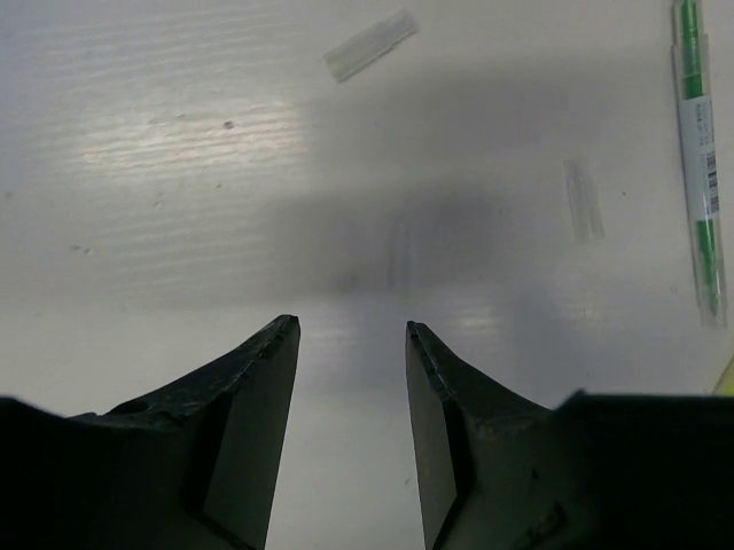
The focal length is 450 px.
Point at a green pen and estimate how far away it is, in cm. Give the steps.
Location: (692, 40)
Edges: (684, 165), (716, 162)
Apparent span = sqrt((716 - 684)^2 + (165 - 162)^2) = 32 px
Physical span: about 1.2 cm
Distance from the camera = focal length * physical span / apparent span = 450 * 1.2 / 32 = 16.9 cm
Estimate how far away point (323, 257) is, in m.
0.18
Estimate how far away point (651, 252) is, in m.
0.19
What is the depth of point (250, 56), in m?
0.16
